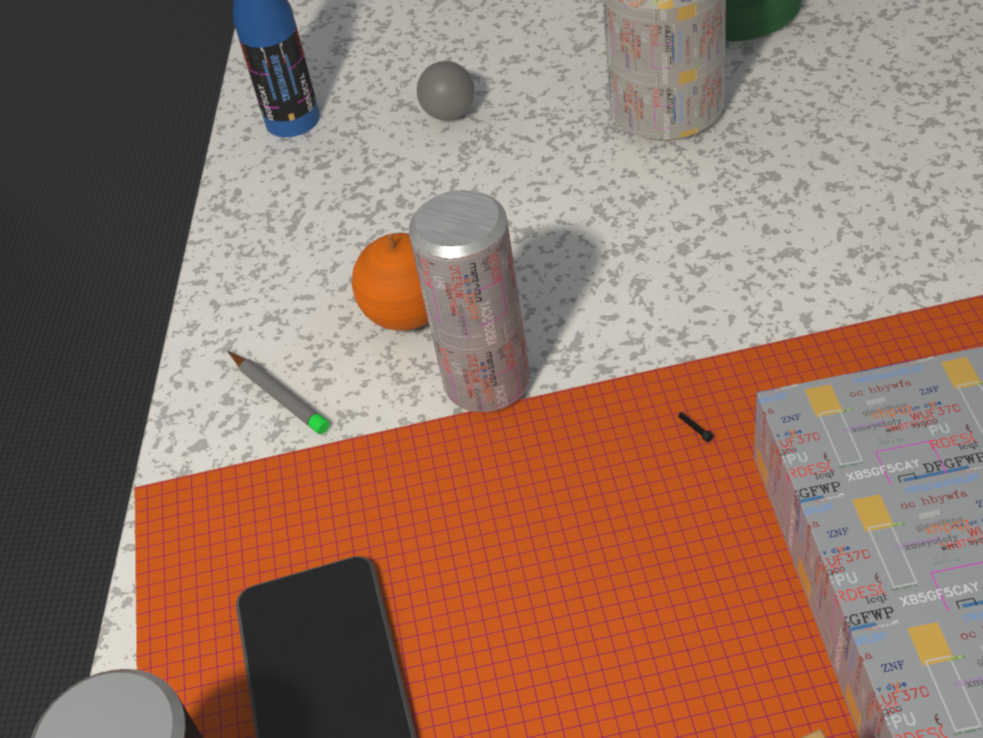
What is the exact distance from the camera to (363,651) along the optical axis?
0.687 meters

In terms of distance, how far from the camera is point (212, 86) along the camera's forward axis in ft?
7.913

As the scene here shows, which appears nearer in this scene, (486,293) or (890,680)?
(890,680)

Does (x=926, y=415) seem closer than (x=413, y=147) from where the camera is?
Yes

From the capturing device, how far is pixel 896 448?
67.0cm

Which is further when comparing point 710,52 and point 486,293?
point 710,52

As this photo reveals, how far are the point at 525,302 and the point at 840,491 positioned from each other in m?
0.269

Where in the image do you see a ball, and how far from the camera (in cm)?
[445,90], 95.8 cm

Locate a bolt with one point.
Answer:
[696, 428]

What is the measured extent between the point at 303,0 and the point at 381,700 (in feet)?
2.186

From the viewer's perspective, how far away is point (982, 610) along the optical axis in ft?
1.985

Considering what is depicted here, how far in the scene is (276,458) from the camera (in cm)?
79.0

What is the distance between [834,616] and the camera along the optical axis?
63.2 cm

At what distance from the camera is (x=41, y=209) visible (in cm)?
223.4

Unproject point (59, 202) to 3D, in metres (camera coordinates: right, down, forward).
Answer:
(-0.725, -0.279, 2.241)

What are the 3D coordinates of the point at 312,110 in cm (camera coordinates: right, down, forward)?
(-13.4, -19.3, 99.6)

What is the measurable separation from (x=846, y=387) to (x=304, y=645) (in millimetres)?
313

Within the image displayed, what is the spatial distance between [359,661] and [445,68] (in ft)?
1.512

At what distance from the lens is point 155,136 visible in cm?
233.0
